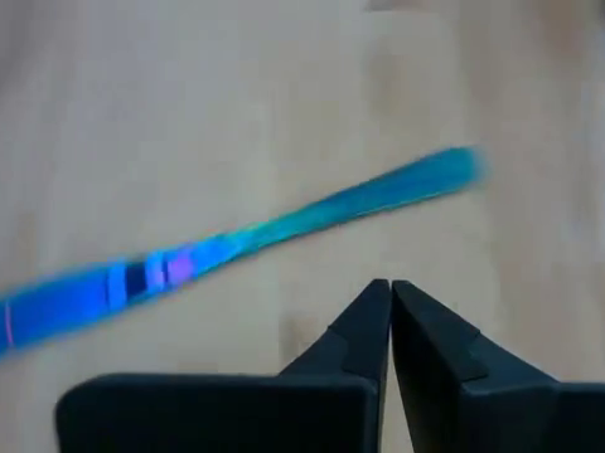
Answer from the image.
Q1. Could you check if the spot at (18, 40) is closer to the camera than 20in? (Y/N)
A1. Y

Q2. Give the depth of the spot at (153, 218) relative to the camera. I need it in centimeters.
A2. That's 17.1cm.

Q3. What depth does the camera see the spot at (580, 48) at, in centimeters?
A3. Around 20.4cm.

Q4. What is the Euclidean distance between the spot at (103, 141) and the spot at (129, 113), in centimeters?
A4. It comes to 1.6cm.

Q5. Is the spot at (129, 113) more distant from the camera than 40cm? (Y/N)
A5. N

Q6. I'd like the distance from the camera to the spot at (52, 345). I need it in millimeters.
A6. Maybe 155mm.

